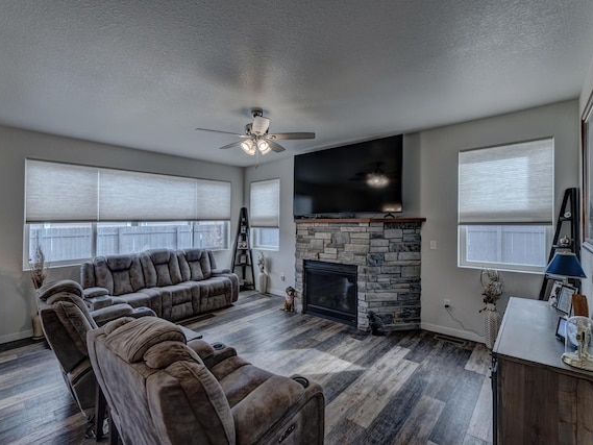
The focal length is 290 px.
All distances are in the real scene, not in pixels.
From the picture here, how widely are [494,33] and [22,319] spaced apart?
5.73m

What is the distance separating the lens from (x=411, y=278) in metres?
4.07

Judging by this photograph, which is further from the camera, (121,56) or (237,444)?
(121,56)

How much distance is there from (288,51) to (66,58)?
1656 millimetres

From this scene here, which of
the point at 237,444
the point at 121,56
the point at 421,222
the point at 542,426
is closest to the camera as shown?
the point at 237,444

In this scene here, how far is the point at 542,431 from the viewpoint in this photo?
1.48 metres

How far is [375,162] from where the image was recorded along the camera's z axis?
415 centimetres

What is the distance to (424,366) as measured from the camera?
3061 mm

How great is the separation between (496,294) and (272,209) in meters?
3.93

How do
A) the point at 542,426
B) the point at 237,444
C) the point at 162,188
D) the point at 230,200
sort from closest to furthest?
the point at 237,444, the point at 542,426, the point at 162,188, the point at 230,200

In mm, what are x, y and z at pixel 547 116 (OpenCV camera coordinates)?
(2671, -1133, 3168)

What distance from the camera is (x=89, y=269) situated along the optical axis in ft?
12.9

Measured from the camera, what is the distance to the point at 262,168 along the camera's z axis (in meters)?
6.10

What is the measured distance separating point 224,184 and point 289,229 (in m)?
1.76

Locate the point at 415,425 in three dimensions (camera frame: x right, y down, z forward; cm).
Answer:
(89, 152, 220)

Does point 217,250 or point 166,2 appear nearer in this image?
point 166,2

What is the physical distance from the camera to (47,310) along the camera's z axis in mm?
1870

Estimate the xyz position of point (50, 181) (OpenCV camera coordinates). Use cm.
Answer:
(-342, -56, 392)

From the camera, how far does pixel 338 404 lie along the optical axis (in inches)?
95.4

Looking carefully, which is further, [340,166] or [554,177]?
[340,166]

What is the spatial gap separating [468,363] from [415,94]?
111 inches

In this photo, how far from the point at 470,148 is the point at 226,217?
14.9ft

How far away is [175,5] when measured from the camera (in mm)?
1629
